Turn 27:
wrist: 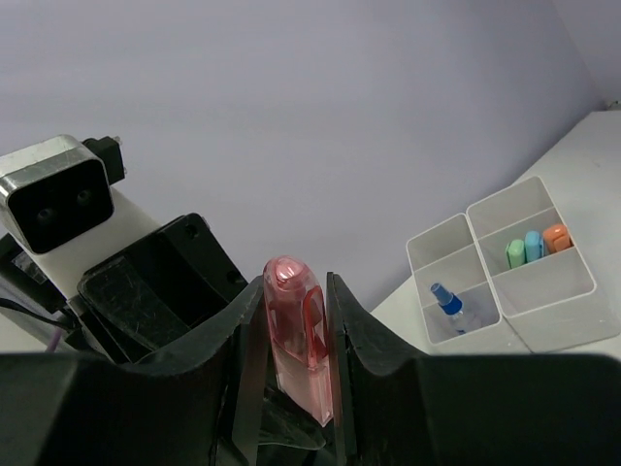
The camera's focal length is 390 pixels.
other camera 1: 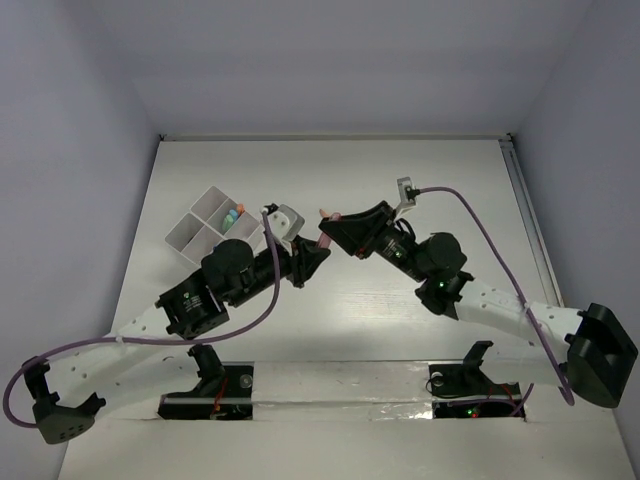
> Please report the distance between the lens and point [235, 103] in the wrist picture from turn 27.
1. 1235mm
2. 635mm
2.
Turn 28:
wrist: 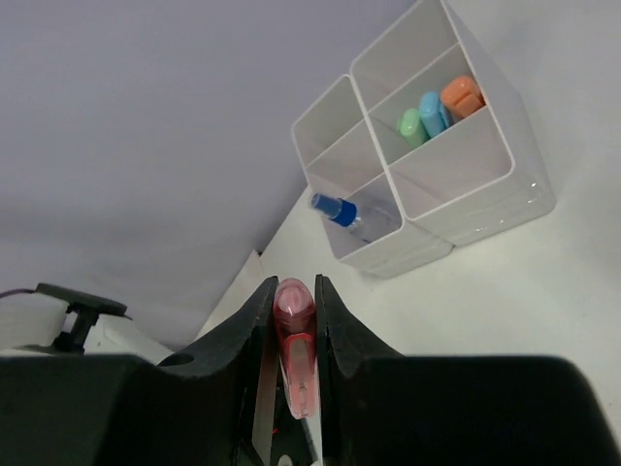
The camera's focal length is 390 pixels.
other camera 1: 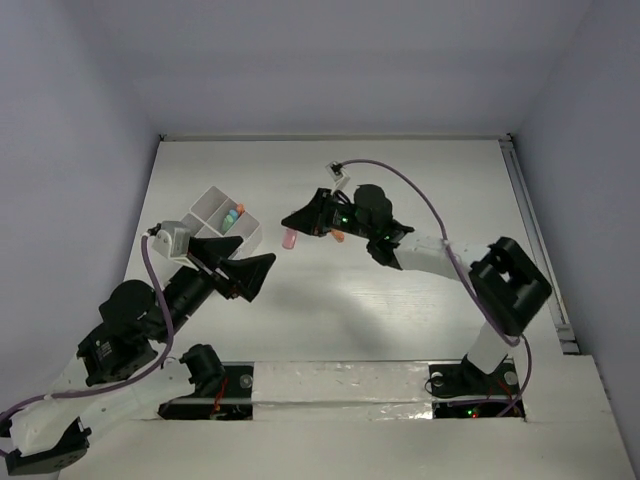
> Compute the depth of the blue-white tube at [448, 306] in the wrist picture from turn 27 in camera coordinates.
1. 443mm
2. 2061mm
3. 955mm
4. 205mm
1.
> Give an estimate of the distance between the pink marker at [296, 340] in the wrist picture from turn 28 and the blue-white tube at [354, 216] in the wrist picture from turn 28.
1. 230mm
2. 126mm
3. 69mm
1.
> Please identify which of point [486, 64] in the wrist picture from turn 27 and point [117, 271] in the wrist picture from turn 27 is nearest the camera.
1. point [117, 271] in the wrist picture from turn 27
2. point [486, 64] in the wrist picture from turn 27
1.
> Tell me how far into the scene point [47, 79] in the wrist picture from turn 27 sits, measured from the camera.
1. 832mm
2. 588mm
2.
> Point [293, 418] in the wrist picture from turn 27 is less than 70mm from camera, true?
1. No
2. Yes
1.
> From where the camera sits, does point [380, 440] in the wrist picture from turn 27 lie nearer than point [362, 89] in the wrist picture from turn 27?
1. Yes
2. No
1.
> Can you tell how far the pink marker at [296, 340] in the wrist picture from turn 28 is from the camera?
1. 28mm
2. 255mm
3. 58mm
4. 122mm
4.
